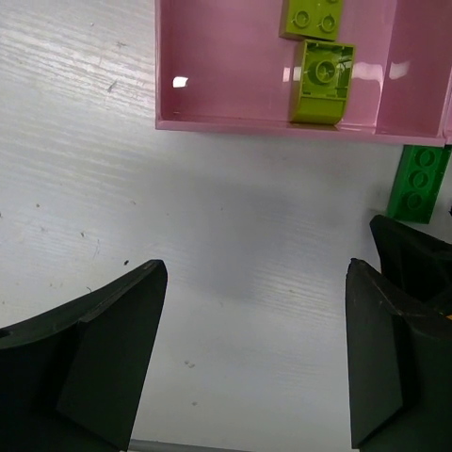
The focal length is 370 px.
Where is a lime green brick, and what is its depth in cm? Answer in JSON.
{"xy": [322, 63], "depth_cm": 22.1}
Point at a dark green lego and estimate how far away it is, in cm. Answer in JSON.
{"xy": [422, 167], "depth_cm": 27.0}
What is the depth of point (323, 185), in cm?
26.9
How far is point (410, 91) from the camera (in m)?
0.223
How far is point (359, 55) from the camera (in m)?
0.242
